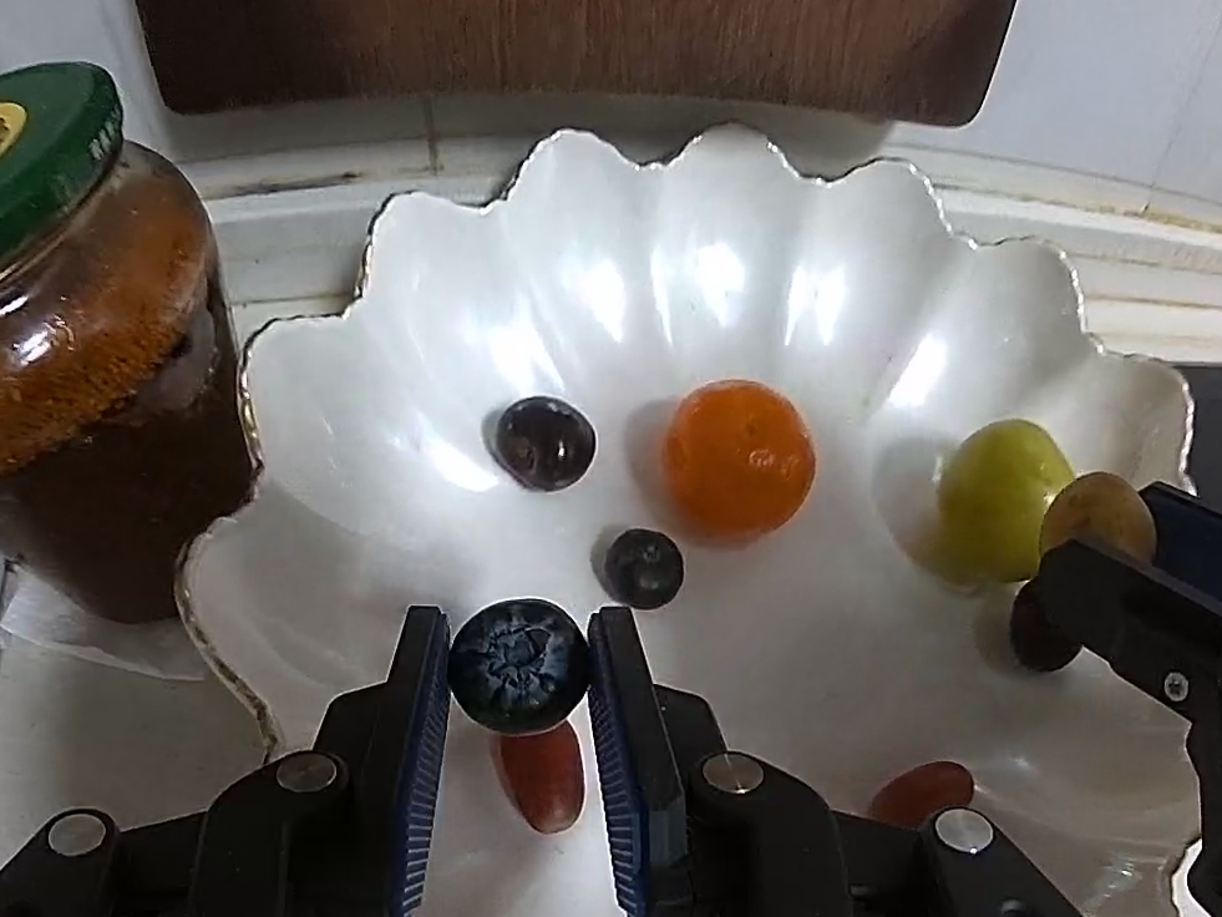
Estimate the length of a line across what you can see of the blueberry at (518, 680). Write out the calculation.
True size ≈ 2.2 cm
Edges: (518, 599), (518, 734)
Size in pixels = 734 - 599 = 135 px
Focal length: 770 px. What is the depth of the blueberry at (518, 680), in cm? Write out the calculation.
Depth = focal length × true size / size in pixels = 770 × 2.2 / 135 = 12.5 cm
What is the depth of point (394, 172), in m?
0.27
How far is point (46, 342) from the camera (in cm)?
13.0
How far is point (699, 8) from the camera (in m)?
0.19
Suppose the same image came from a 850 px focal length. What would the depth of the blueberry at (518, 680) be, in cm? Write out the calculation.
Depth = focal length × true size / size in pixels = 850 × 2.2 / 135 = 13.9 cm
